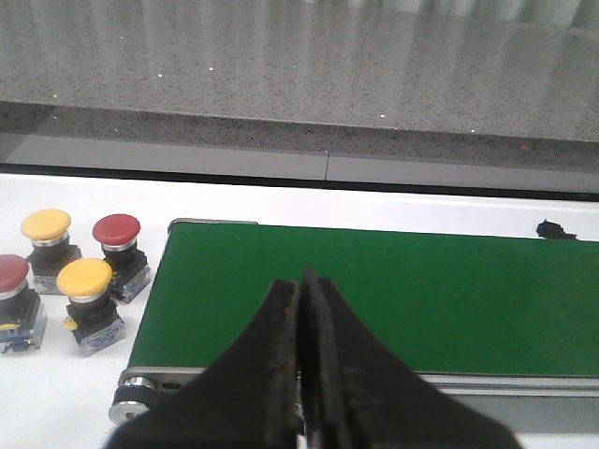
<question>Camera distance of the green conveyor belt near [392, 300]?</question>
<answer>It's about 360 millimeters away.</answer>
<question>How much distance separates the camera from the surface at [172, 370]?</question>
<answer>About 294 millimeters.</answer>
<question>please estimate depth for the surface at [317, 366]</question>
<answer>Roughly 88 millimeters from the viewpoint.</answer>
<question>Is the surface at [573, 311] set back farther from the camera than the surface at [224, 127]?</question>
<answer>No.</answer>
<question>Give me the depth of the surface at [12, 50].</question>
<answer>I'd say 647 millimeters.</answer>
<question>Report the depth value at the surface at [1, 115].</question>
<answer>531 millimeters from the camera.</answer>
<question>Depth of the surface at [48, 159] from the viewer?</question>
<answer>Estimated at 574 millimeters.</answer>
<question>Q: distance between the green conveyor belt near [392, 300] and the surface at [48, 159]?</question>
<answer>459 millimeters or so.</answer>
